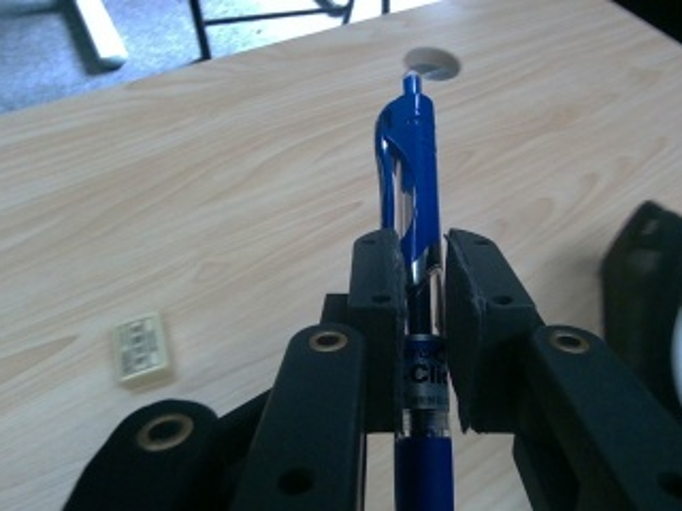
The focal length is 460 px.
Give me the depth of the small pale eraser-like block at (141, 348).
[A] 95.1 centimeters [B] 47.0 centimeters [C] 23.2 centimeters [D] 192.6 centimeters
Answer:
C
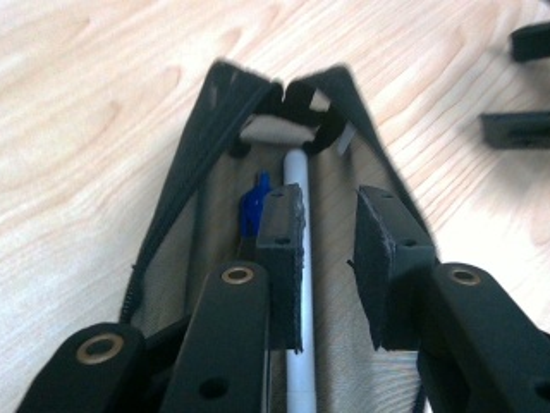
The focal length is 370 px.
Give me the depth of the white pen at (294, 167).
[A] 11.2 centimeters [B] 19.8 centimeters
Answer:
B
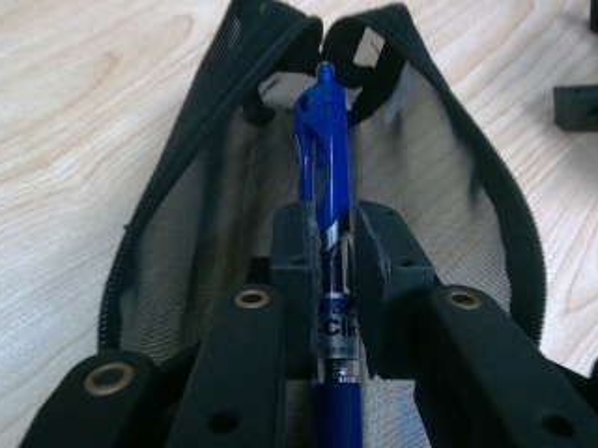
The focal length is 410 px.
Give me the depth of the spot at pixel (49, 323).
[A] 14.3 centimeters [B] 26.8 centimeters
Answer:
A
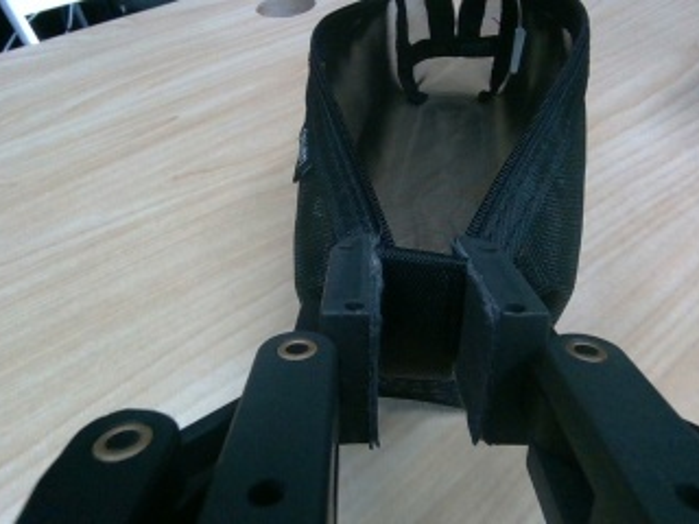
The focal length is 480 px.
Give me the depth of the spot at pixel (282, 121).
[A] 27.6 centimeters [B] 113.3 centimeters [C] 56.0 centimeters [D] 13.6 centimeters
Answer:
A
